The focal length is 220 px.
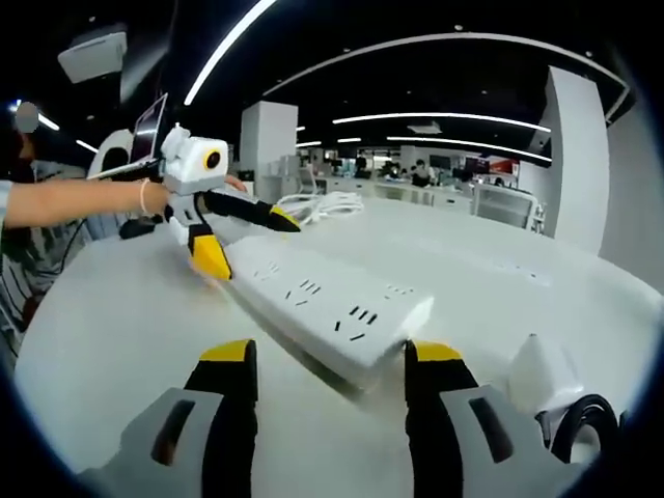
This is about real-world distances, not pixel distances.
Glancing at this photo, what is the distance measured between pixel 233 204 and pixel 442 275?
0.273 metres

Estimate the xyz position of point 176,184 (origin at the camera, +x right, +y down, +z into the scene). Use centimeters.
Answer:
(-17.2, -7.1, 19.5)

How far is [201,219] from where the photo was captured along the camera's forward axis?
19.8 centimetres

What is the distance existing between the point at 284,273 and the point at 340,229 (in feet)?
0.847

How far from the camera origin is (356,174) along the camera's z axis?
13.127ft

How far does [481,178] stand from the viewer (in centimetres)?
369.1

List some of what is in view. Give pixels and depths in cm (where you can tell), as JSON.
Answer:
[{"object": "strip", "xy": [322, 306], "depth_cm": 13.3}, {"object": "white charger", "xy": [540, 374]}, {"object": "black cable", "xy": [568, 426]}]

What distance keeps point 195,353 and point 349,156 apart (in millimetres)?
5630

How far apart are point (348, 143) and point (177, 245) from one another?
18.534ft

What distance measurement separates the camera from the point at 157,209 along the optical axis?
208mm

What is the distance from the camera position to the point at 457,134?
4372 mm

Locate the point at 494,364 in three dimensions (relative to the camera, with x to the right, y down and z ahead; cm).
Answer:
(11.4, 8.1, 10.4)

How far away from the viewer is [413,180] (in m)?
2.858

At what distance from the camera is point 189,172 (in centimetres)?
19.5

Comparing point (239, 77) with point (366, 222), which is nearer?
point (366, 222)

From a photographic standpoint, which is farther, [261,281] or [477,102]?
[477,102]

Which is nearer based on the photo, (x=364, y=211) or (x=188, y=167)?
(x=188, y=167)

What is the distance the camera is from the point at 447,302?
0.604 ft
